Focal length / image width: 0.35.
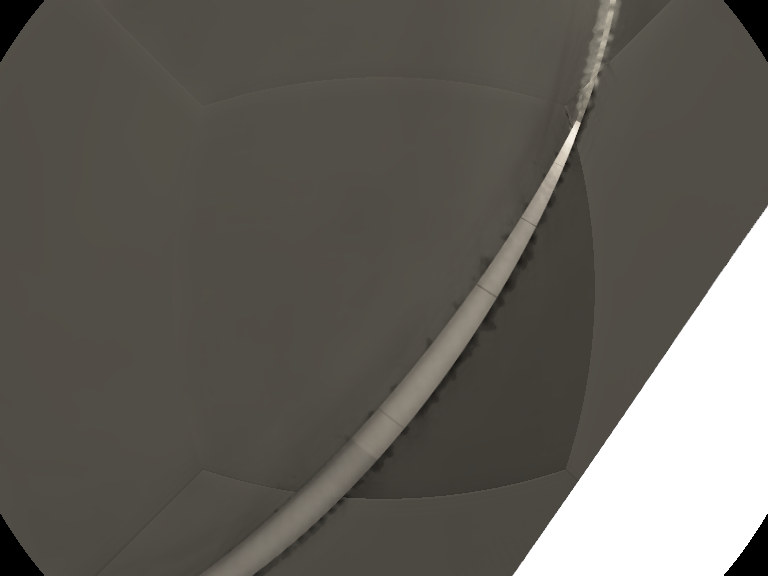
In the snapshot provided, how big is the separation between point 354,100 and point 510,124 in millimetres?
237

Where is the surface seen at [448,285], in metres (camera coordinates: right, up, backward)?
(0.100, 0.004, -0.409)

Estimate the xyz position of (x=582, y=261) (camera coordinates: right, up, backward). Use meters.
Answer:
(0.038, 0.005, -0.041)

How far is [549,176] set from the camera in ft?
4.54

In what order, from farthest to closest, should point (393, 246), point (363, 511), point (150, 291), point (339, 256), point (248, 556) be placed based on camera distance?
point (248, 556), point (393, 246), point (339, 256), point (363, 511), point (150, 291)

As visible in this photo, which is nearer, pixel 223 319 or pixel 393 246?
pixel 223 319

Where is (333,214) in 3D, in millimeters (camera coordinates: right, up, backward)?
(-20, 30, -104)

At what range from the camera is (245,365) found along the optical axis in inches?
4.26

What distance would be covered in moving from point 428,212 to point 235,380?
0.16 m

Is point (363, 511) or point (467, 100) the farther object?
point (467, 100)

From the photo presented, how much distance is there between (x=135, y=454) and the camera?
0.06 metres

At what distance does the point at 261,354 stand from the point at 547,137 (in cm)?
79.4

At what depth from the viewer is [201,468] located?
11.3 cm

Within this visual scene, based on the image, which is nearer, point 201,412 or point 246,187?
point 246,187

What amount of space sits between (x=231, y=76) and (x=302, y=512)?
0.70 metres

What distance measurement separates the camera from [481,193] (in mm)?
274

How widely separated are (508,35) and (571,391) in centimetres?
22.6

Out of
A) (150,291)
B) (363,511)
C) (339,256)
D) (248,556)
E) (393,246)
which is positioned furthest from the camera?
(248,556)

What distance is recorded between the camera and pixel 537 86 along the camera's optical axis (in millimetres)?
236

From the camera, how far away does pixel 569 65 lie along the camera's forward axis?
360mm

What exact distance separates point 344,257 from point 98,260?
10.4cm

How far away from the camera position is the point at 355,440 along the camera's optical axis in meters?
0.56

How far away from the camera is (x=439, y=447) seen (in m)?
0.06
